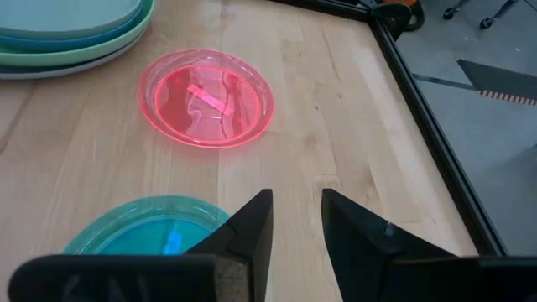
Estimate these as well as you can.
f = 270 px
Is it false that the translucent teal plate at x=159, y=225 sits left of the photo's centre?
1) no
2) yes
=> 1
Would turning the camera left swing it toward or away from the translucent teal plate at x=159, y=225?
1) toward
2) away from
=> 1
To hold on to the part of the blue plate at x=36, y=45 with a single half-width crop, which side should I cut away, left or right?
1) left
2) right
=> 2
